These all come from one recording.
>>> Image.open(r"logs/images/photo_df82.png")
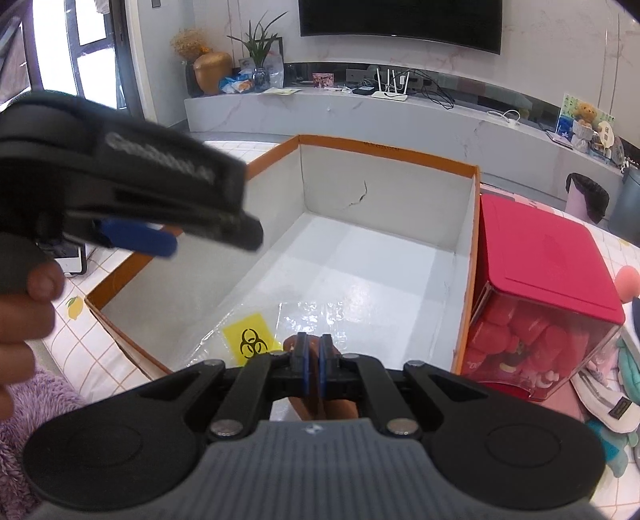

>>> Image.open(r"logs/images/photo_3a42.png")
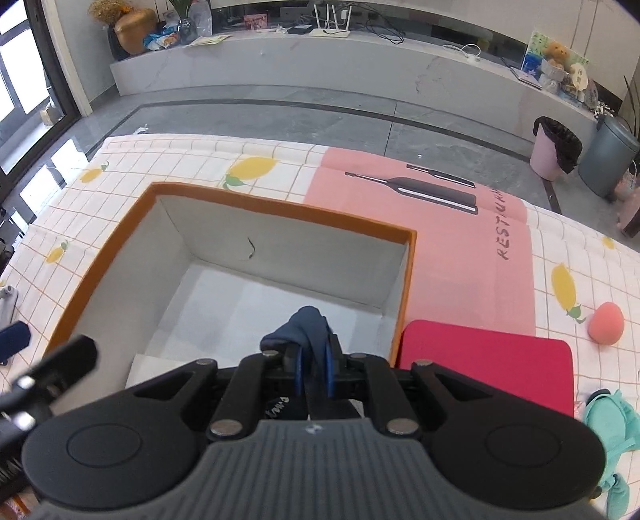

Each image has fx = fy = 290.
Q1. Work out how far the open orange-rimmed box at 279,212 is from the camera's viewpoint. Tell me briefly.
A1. Depth: 20.4cm.

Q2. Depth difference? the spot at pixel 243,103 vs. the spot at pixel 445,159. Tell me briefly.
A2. 28.3cm behind.

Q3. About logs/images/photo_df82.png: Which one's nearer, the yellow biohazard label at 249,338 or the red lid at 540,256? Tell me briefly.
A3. The nearer one is the red lid.

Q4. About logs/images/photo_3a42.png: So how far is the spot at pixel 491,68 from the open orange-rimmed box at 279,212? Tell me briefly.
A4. ~151.2cm

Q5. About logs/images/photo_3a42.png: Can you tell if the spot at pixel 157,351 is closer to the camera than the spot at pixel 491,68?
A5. Yep

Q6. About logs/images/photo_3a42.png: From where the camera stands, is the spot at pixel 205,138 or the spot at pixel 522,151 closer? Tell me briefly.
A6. I'd say the spot at pixel 205,138.

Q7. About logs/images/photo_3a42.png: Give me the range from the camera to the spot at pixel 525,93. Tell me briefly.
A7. The depth is 98.1cm.

